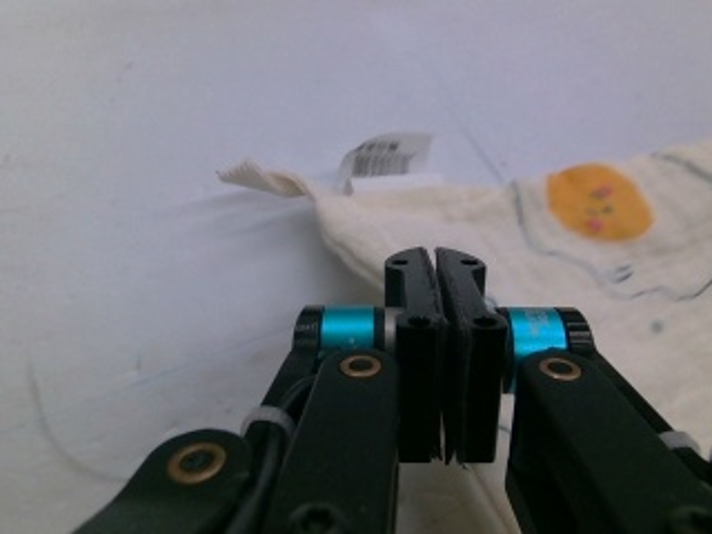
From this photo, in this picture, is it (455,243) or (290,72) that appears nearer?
(455,243)

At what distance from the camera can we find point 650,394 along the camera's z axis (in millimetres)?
130

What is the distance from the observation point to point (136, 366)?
0.393 feet

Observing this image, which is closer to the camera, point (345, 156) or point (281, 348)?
point (281, 348)

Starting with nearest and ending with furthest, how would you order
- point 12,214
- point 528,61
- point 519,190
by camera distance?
point 12,214
point 519,190
point 528,61

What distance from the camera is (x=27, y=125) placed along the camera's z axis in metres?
0.155

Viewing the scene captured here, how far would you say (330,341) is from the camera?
0.275 ft

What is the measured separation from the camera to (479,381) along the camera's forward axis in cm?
7.9

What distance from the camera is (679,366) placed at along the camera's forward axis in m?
0.135

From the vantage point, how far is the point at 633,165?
176mm

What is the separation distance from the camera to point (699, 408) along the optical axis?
12.9 centimetres

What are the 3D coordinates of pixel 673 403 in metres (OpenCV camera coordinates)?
(0.088, 0.038, 0.129)

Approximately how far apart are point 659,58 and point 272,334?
217 millimetres

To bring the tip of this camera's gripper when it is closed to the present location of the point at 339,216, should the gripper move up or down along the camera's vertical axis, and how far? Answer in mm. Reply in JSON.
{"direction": "up", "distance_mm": 22}

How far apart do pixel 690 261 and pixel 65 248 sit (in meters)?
0.192

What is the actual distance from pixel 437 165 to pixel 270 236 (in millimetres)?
63

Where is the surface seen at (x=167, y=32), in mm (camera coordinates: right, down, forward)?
(-70, -88, 185)

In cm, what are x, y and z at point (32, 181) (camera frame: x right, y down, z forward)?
(-9.4, -2.5, 14.5)

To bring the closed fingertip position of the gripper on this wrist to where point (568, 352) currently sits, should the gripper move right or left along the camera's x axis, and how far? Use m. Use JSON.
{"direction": "right", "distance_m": 0.018}

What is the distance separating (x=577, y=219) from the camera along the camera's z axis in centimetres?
15.9

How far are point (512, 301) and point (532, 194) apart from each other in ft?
0.156

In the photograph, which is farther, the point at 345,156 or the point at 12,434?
the point at 345,156

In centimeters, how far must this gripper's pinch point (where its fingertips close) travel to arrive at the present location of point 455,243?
3.6

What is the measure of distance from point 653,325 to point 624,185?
0.056 meters

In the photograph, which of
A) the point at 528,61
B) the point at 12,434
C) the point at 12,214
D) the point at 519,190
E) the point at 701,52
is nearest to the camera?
the point at 12,434

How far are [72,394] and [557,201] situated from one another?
0.152m

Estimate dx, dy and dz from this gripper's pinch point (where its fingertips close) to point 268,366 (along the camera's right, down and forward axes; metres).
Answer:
(-0.038, 0.017, 0.010)
